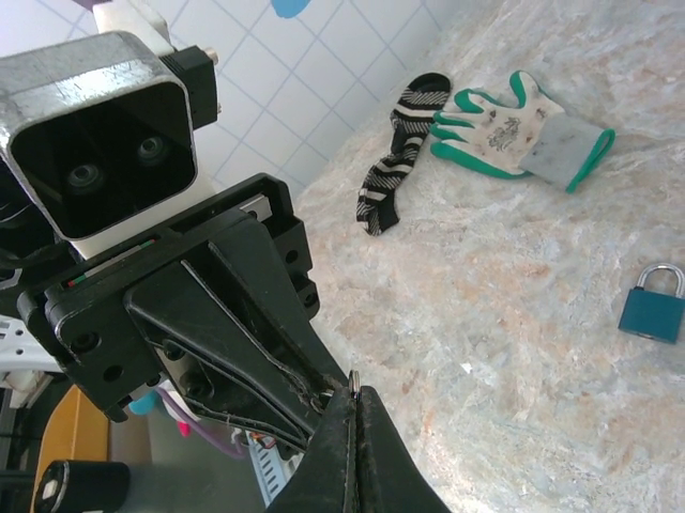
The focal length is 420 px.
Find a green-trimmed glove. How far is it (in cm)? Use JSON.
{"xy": [496, 139], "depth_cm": 47.9}
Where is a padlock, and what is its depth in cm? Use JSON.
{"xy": [653, 314], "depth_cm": 31.9}
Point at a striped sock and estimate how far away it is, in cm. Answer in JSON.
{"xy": [424, 96], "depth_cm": 59.0}
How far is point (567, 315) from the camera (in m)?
0.37
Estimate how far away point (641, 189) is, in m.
0.37
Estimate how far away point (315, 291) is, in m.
0.20
